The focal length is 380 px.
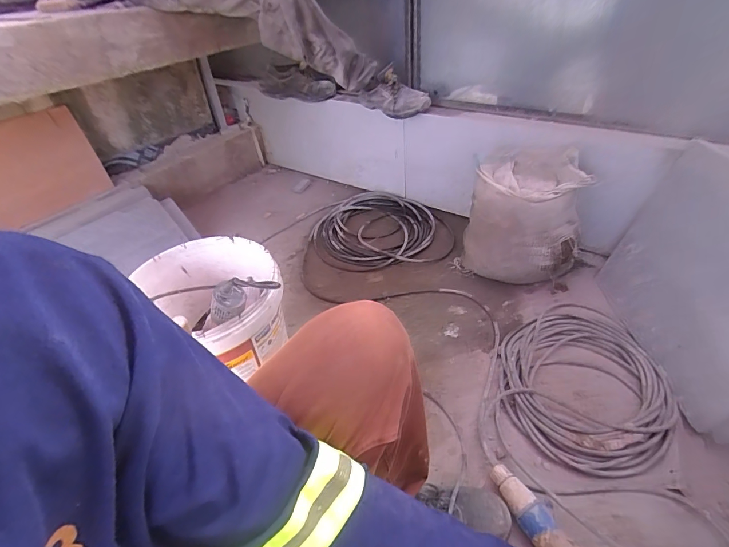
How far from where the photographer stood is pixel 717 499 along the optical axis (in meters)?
0.667

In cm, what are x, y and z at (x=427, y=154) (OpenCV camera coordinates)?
(22.3, -42.2, 136.3)

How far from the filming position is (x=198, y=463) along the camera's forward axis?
0.223m

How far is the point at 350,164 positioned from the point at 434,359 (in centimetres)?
98.1

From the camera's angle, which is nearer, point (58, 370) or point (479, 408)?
point (58, 370)

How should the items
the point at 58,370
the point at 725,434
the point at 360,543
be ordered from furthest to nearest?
1. the point at 725,434
2. the point at 360,543
3. the point at 58,370

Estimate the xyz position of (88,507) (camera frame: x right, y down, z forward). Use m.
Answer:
(-0.136, 0.116, 0.190)

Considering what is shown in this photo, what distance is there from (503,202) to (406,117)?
47.3cm

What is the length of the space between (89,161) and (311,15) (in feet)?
2.997

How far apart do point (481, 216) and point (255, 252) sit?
63.8 cm

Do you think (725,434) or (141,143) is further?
(141,143)

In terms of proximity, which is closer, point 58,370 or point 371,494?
point 58,370

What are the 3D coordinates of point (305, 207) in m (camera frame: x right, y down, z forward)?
(-0.234, -0.262, 1.530)

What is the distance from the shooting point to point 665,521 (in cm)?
64.4

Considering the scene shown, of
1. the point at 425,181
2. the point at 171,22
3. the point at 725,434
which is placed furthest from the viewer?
the point at 425,181

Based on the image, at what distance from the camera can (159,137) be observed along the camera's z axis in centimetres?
155.6

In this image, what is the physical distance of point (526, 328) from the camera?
982 mm

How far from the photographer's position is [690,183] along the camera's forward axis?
2.801 ft

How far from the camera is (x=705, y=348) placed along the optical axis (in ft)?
2.464

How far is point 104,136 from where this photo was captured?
1.393 metres

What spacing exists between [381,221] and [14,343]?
129.7 cm

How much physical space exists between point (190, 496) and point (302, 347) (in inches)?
5.67

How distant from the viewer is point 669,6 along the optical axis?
967 millimetres
